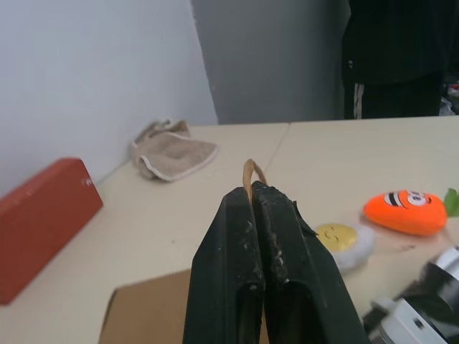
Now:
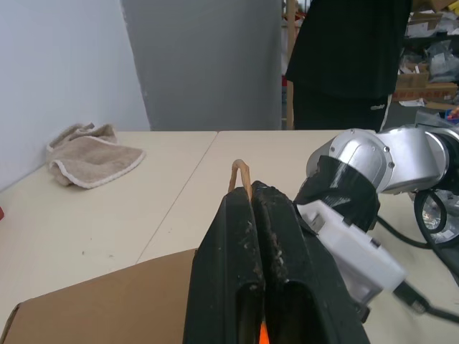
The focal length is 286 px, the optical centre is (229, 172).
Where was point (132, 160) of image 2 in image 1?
[207, 154]
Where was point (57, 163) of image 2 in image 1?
[142, 158]
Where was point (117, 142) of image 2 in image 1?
[191, 136]
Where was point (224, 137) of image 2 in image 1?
[296, 129]
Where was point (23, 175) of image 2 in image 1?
[113, 169]
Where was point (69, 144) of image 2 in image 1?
[152, 140]
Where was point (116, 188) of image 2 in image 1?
[195, 181]
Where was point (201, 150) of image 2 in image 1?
[273, 143]
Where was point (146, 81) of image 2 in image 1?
[214, 76]
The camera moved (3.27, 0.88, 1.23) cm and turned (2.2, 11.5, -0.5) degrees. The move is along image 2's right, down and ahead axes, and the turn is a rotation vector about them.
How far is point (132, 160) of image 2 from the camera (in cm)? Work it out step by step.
Same point in image 1: (207, 154)
Lens distortion: small
Corrected for the turn = (207, 154) rotated by (-2.2, -11.5, 0.5) degrees = (148, 164)
Parallax in x = 148 - 132 = 16 px
Pixels from centre = 148 - 229 = -81 px
Depth = (focal length * move right - pixels from centre * move ahead) / parallax = (286 * 3.27 - (-81) * 1.23) / 16 = (935.22 - (-99.63)) / 16 = 1034.85 / 16 = 64.7 cm
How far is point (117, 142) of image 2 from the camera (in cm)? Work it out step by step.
Same point in image 1: (191, 136)
Lens distortion: small
Corrected for the turn = (191, 136) rotated by (-2.2, -11.5, 0.5) degrees = (131, 145)
Parallax in x = 131 - 117 = 14 px
Pixels from centre = 131 - 229 = -98 px
Depth = (focal length * move right - pixels from centre * move ahead) / parallax = (286 * 3.27 - (-98) * 1.23) / 14 = (935.22 - (-120.54)) / 14 = 1055.76 / 14 = 75.4 cm
